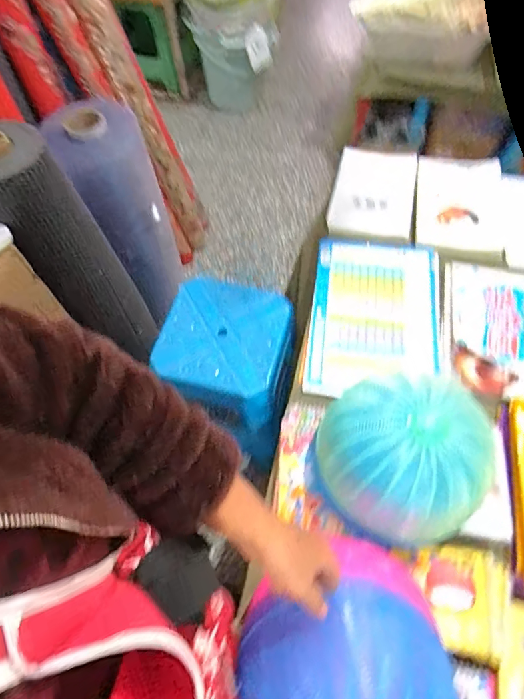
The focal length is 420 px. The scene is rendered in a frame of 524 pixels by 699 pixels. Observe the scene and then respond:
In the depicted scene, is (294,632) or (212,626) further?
(294,632)

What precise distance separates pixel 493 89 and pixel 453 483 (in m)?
1.544

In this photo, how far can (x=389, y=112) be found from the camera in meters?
1.702

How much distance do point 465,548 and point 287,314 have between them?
23.98 inches

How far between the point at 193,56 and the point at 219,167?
2.141 ft

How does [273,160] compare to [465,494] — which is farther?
[273,160]

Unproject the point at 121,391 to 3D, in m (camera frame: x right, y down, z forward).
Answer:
(-0.105, 0.031, 0.314)

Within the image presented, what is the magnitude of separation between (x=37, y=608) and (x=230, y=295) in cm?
90.4

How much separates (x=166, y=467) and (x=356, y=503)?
0.358 m

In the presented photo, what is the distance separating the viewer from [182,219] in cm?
150.4

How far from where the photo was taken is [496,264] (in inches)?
36.61

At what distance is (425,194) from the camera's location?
3.247 ft

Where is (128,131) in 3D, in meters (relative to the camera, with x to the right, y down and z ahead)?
(-0.319, -0.520, 1.007)

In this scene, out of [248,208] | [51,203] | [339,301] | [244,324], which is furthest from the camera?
[248,208]

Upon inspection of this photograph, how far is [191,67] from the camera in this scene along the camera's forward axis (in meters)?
2.103

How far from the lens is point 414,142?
1.781m

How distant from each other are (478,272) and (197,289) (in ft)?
2.100

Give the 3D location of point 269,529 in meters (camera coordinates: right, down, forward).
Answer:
(0.007, 0.166, 0.388)

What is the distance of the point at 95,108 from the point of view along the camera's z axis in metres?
0.951

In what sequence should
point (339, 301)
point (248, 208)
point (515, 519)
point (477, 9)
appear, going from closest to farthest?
1. point (515, 519)
2. point (339, 301)
3. point (477, 9)
4. point (248, 208)

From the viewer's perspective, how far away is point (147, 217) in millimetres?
1113

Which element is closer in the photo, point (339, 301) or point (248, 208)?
point (339, 301)

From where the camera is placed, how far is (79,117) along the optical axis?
934 mm
